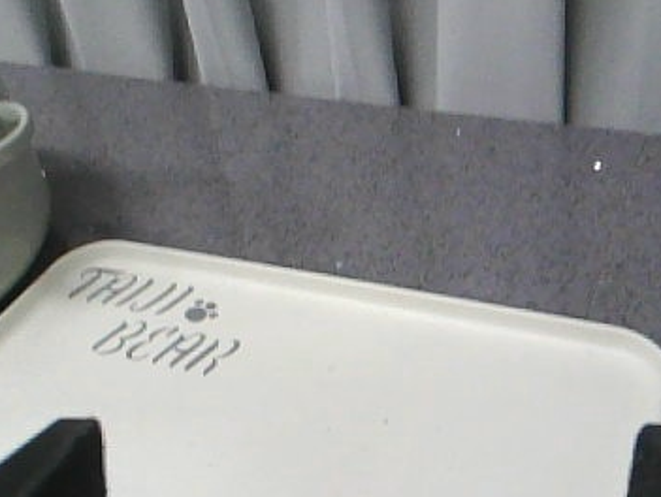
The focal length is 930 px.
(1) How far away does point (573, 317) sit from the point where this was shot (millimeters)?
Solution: 520 millimeters
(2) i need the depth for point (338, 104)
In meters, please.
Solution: 0.760 meters
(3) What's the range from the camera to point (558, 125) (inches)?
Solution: 27.3 inches
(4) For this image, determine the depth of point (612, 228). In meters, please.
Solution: 0.582 meters
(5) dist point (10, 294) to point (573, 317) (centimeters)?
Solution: 34.8 centimeters
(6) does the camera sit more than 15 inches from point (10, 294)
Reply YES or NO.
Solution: YES
